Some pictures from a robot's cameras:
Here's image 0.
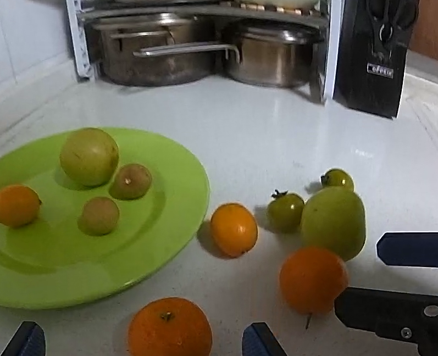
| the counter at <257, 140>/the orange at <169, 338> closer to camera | orange |
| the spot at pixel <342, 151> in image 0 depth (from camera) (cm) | 36.6 |
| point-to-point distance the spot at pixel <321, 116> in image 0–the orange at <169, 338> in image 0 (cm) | 38.6 |
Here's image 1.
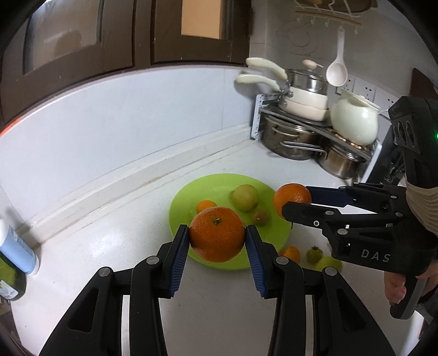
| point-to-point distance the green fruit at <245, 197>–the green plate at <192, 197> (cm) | 10.5 |
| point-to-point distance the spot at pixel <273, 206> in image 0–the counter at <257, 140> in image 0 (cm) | 14.2 |
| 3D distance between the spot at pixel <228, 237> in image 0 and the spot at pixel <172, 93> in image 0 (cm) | 32.7 |
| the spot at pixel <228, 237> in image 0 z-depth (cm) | 21.1 |
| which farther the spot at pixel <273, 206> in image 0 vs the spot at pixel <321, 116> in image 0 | spot at pixel <321, 116> in image 0 |
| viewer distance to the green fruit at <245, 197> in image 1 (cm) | 29.5 |
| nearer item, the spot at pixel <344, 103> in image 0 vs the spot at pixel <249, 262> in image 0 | spot at pixel <249, 262> in image 0 |
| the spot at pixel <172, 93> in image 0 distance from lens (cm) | 48.6 |
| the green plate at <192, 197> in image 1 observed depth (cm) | 32.9 |
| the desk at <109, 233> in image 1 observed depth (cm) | 26.5 |
